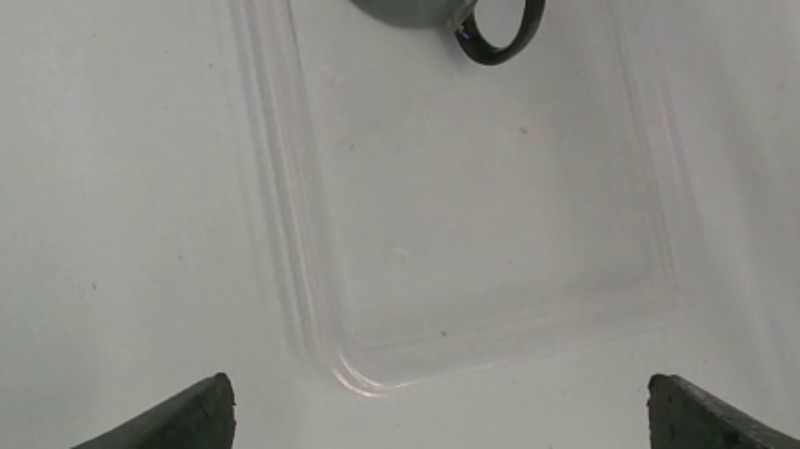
Tell me if the gripper is on the right or left side of the handle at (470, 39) as shown in the photo. -> left
Hey, if I nudge the gripper 10 cm forward, are the fingertips going to end up past the handle? -> Nope.
